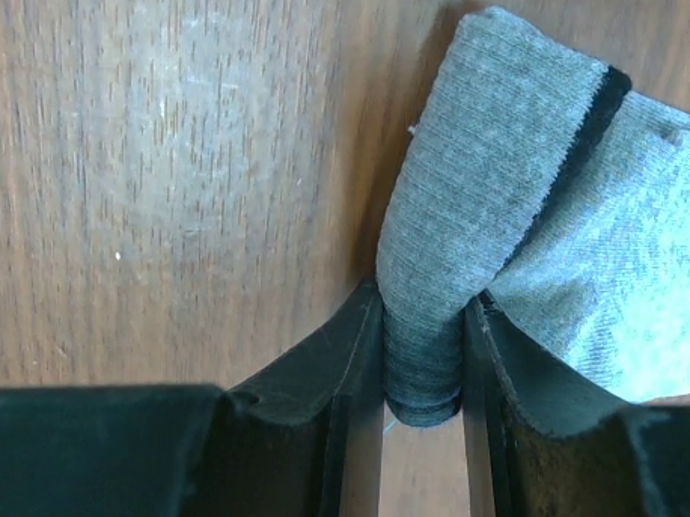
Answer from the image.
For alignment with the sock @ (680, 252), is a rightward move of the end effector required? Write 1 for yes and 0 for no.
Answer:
1
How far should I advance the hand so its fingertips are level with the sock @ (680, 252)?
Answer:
I'd say 11 mm.
